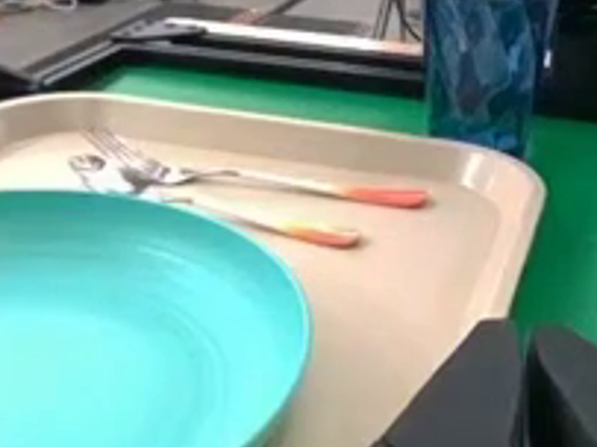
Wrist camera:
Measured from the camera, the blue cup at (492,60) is 0.579 m away.
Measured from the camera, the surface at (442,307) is 0.448 m away.
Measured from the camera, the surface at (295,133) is 0.608 m away.
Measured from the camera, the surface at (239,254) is 0.427 m away.
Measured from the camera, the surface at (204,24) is 0.873 m away.
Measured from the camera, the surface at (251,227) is 0.527 m away.
